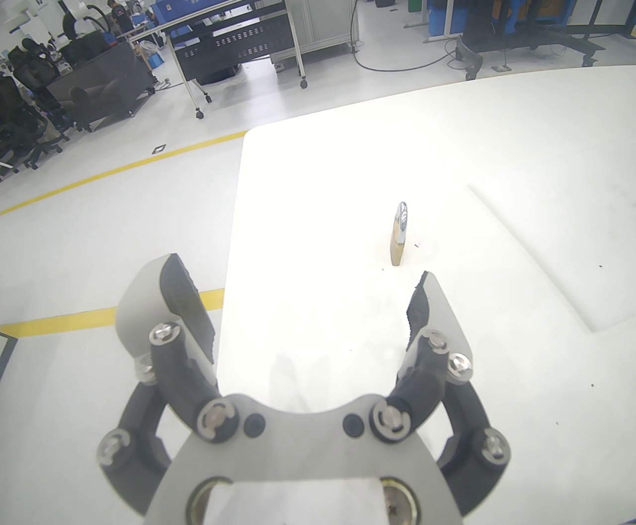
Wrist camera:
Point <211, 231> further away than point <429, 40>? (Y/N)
N
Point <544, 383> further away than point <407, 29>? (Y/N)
N
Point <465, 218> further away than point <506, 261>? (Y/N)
Y
